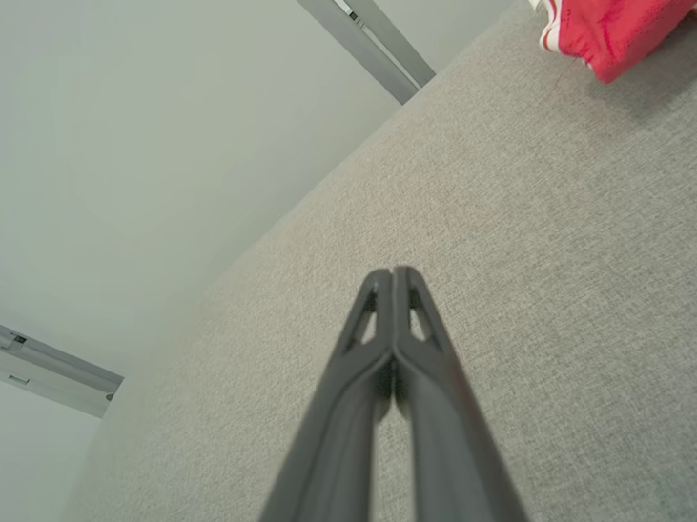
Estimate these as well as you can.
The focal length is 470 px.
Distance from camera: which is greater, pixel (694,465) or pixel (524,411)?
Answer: Pixel (524,411).
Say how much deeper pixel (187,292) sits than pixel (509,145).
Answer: 0.755 m.
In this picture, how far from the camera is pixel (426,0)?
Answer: 0.666 m.
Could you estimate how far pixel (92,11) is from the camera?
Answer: 0.672 m.
